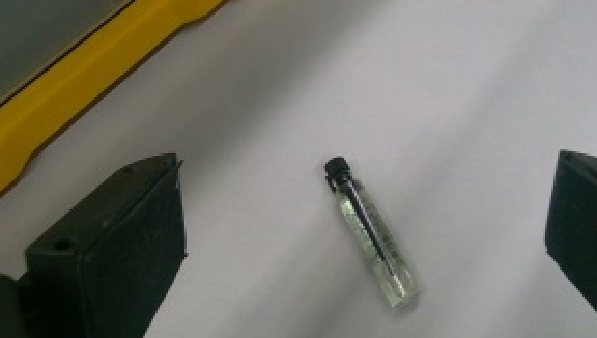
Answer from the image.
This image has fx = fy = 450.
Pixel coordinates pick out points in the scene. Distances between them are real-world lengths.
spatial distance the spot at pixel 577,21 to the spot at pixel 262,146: 13.6 cm
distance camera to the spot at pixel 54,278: 6.5 cm
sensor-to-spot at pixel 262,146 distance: 16.8 cm
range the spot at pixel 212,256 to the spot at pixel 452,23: 13.2 cm
